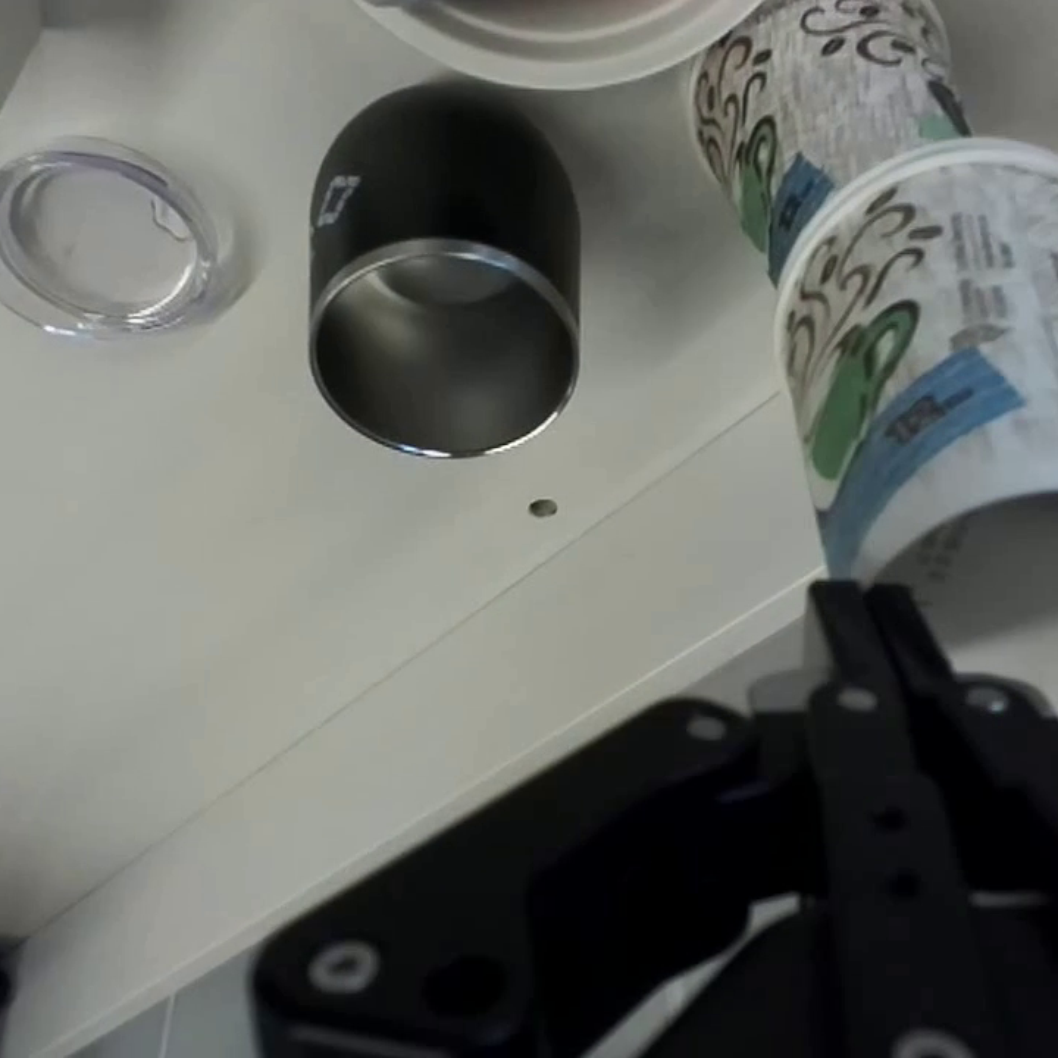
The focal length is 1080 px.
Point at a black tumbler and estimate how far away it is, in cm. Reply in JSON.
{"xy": [447, 175], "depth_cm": 32.0}
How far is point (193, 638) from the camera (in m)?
0.586
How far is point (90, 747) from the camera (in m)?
0.651
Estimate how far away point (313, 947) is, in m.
0.087
